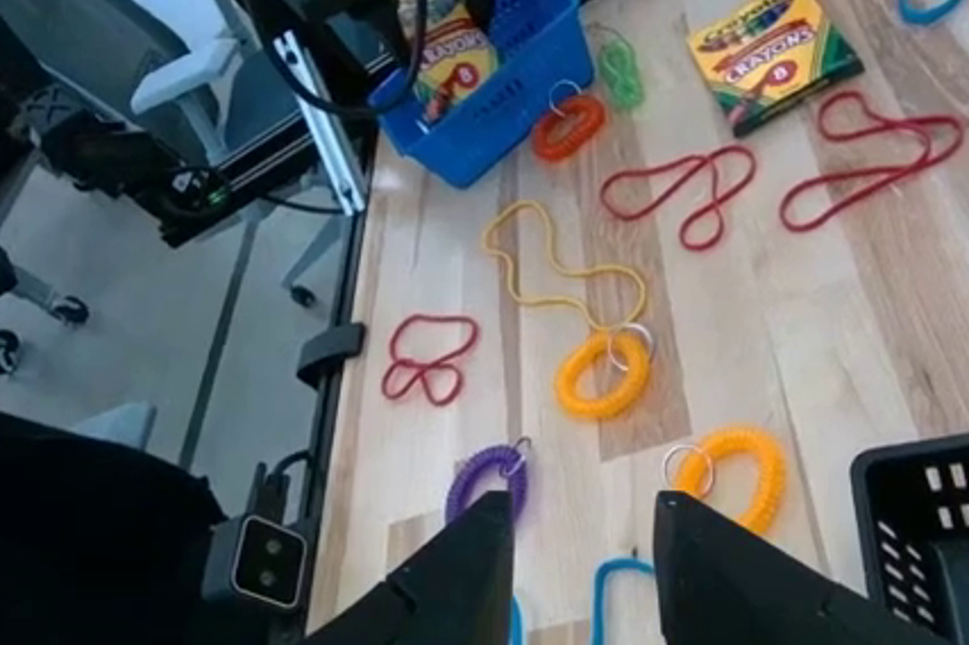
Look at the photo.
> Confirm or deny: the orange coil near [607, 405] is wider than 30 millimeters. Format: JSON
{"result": true}
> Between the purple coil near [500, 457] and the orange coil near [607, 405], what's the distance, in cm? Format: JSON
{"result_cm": 6.3}
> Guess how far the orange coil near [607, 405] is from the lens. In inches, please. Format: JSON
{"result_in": 14.2}
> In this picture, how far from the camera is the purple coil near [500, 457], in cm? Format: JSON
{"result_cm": 38.3}
